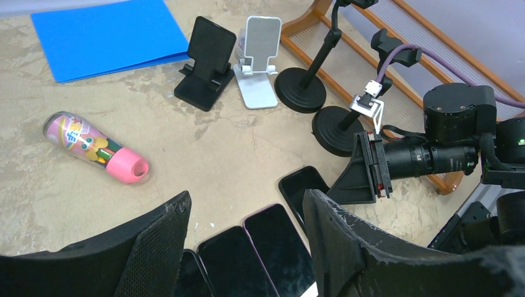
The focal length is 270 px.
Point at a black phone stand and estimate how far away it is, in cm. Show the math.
Position in the image: (201, 86)
Opposite edges: (196, 106), (221, 26)
Size in pixels = sqrt((221 - 196)**2 + (106 - 26)**2) = 84 px
Actual size ~ 13.5 cm
Distance = focal length * actual size / size in pixels = 270 * 13.5 / 84 = 43.4 cm
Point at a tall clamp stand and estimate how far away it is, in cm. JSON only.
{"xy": [336, 125], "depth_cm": 51.8}
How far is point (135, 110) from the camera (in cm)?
42.3
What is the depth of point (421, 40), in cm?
53.5
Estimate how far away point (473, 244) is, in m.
0.460
